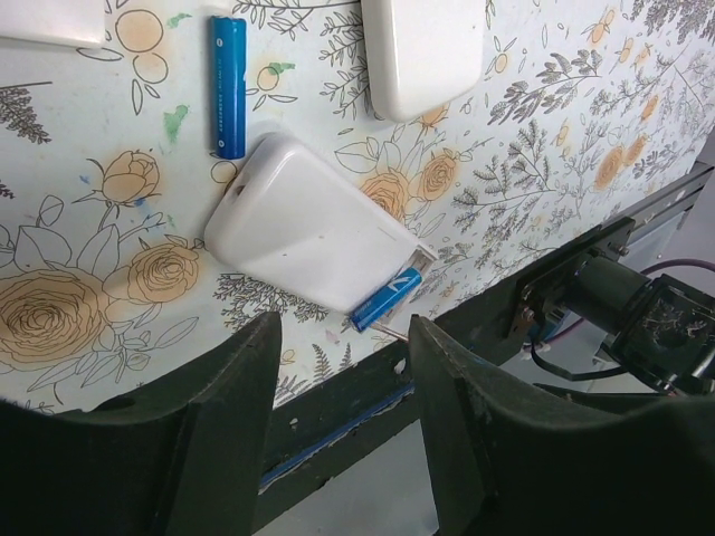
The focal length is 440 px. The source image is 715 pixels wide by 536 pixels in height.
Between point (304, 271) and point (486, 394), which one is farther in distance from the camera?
point (304, 271)

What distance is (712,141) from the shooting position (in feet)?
1.721

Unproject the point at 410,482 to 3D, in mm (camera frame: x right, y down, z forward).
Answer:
(66, 225, 466)

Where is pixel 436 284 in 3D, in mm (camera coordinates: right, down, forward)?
(58, 8, 292)

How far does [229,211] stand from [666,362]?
362 mm

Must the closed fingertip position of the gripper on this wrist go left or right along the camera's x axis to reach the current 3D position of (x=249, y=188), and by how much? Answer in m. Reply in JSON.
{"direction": "left", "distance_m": 0.033}

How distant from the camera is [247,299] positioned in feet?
0.652

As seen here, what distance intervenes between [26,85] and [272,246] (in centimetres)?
8.7

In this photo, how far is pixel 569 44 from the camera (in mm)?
248

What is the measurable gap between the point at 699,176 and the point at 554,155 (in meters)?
0.387

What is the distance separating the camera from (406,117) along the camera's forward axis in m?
0.177

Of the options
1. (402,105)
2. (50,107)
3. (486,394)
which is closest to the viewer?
(486,394)

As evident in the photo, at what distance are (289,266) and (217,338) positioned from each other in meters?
0.053

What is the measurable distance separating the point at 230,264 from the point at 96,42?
3.10 inches

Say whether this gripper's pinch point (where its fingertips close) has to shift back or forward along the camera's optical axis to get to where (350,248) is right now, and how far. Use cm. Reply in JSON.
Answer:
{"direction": "forward", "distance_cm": 4.7}

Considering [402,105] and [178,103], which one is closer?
[178,103]

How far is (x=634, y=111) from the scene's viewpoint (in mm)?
343

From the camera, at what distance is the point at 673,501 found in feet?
0.115

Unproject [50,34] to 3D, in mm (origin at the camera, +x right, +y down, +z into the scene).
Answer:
(-75, -60, 108)

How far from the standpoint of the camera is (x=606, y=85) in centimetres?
29.7

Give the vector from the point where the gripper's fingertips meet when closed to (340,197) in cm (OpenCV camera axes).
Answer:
(-0.2, -4.8, 2.8)

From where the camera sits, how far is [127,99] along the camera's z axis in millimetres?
130

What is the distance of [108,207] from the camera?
14.2cm

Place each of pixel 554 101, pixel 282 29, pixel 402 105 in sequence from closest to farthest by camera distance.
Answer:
pixel 282 29 < pixel 402 105 < pixel 554 101

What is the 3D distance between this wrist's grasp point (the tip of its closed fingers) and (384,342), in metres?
0.145

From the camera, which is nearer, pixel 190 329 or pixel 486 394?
pixel 486 394

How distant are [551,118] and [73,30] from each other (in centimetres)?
26.2
